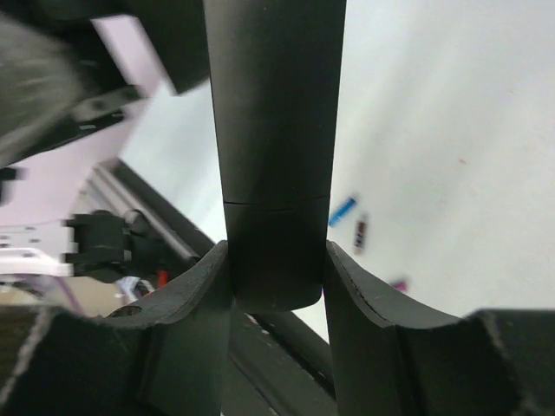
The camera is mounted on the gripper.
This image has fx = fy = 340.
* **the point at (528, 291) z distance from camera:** 30 cm
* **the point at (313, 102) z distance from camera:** 10 cm
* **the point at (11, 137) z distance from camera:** 14 cm
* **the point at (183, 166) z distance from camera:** 59 cm
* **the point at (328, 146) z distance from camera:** 11 cm
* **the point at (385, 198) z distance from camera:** 39 cm
